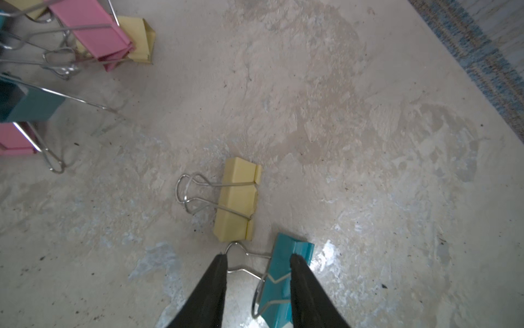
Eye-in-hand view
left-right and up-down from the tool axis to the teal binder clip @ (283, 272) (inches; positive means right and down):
(0.6, 1.1)
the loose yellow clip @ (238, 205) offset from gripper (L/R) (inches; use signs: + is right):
-0.6
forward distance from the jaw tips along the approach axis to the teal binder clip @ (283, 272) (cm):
1.7
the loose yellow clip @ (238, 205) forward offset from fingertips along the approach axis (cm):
3.9
